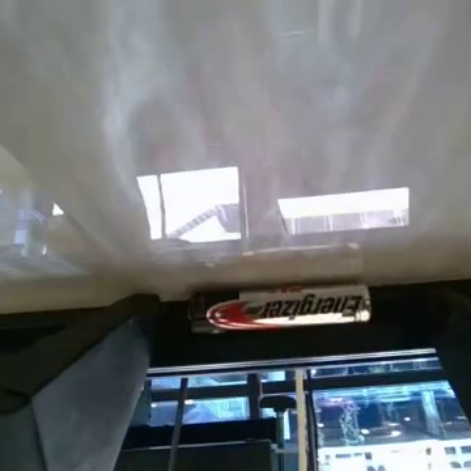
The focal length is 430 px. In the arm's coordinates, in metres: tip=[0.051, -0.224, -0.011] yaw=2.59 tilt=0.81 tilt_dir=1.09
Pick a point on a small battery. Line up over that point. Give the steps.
Small battery: pixel (301, 306)
Going straight down, the gripper lands at: (299, 307)
Error right in the picture: about -0.001 m
Error up in the picture: about 0.009 m
Picture right, in the arm's axes = (cos(yaw), sin(yaw)) = (cos(2.59), sin(2.59)) = (-0.852, 0.524)
Picture up, in the arm's axes = (-sin(yaw), cos(yaw)) = (-0.524, -0.852)
Move = error right * picture right + error up * picture up = -0.001 * (-0.852, 0.524) + 0.009 * (-0.524, -0.852) = (-0.004, -0.008) m
Goal = tip + move = (0.051, -0.224) + (-0.004, -0.008) = (0.047, -0.232) m
Distance to move = sqrt((-0.004)^2 + (-0.008)^2) = 0.009 m
Lined up before the move (within 0.02 m)? 0.009 < 0.02, so yes
